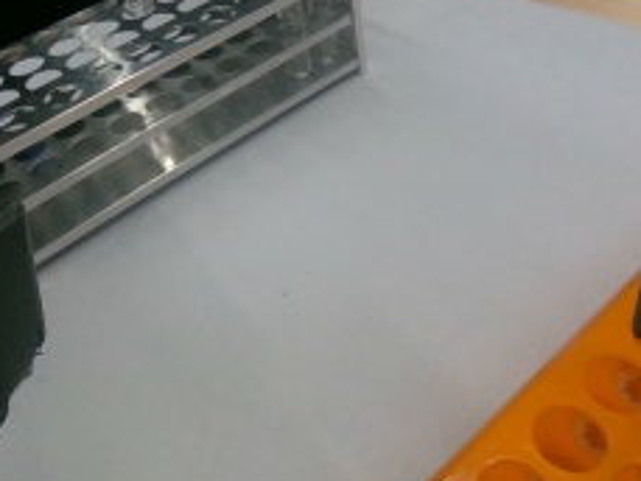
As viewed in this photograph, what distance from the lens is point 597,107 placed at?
0.334m

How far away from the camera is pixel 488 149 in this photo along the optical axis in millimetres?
323

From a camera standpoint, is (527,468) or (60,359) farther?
(60,359)

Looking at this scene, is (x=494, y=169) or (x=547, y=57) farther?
(x=547, y=57)

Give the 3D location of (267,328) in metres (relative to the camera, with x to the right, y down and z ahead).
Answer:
(-0.023, 0.038, 0.262)

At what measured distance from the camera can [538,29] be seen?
0.400 m

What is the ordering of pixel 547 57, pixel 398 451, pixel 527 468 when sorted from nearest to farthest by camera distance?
pixel 527 468
pixel 398 451
pixel 547 57

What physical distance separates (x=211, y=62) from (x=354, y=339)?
17.1 cm

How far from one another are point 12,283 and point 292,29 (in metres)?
0.299

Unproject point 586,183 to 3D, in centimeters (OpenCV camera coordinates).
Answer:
(12.7, -2.8, 29.6)

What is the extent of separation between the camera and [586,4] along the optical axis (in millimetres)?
454

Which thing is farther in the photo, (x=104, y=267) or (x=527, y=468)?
(x=104, y=267)

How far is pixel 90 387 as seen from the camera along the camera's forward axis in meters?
0.254

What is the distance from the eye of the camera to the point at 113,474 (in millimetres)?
225

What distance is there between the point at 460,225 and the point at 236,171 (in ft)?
0.420

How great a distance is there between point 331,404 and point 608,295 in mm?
120

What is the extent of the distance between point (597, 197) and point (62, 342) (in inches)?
10.05

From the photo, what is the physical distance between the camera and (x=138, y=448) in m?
0.230

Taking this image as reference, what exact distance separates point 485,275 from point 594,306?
4.4 cm

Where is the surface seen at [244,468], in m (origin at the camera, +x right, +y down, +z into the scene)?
(-0.027, 0.082, 0.220)

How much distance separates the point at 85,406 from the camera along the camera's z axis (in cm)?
24.7

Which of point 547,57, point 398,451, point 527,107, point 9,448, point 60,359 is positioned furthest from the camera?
point 547,57

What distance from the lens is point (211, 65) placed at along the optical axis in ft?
1.066
